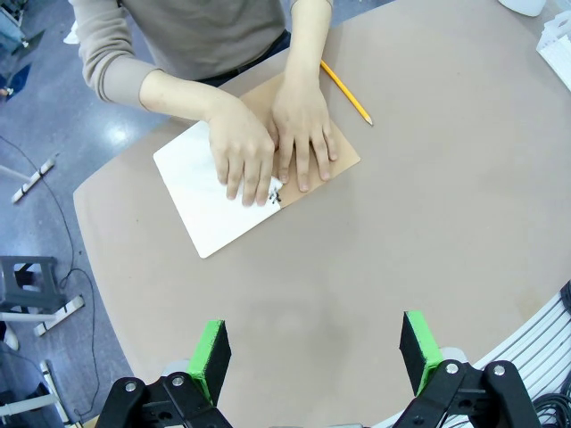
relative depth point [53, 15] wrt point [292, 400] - 178.0 cm
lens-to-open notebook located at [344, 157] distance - 46.5 cm
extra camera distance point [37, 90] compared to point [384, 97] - 145.9 cm
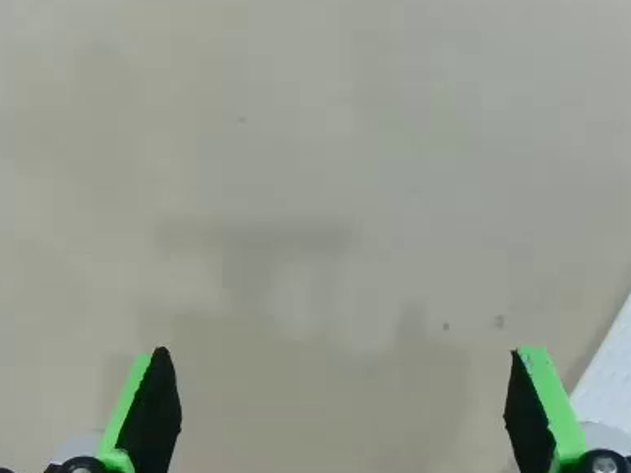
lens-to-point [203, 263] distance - 24.5 cm
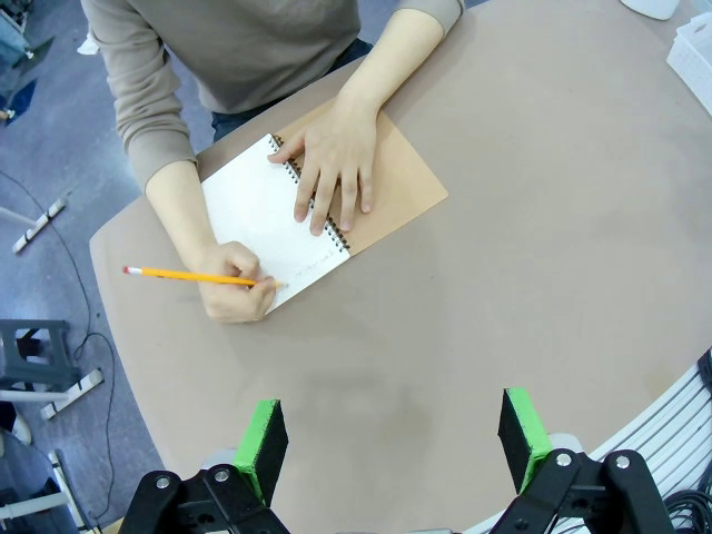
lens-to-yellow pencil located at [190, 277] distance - 39.6 cm
